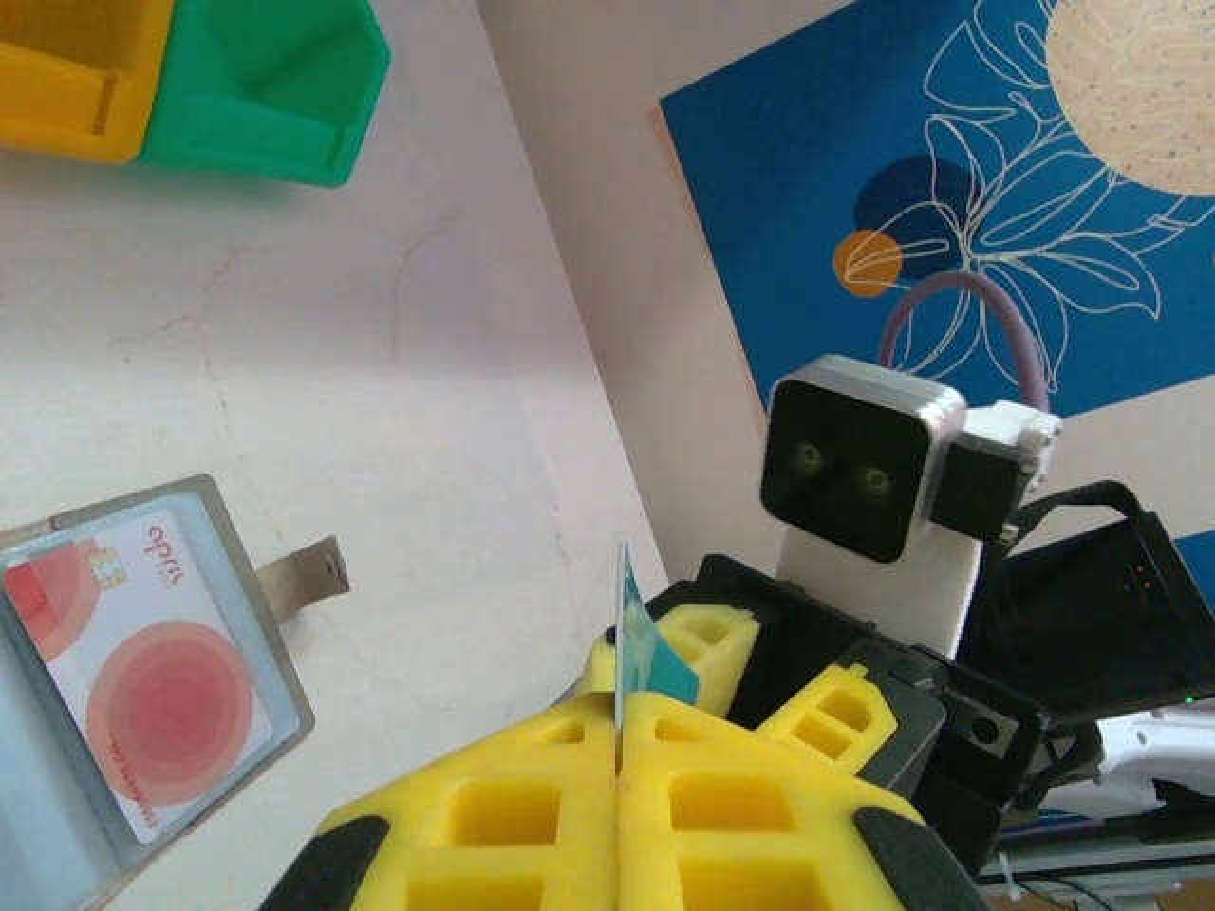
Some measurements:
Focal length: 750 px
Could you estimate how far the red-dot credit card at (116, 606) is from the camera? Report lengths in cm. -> 22.0
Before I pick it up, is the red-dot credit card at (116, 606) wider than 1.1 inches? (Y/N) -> Y
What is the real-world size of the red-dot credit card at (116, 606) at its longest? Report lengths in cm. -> 8.7
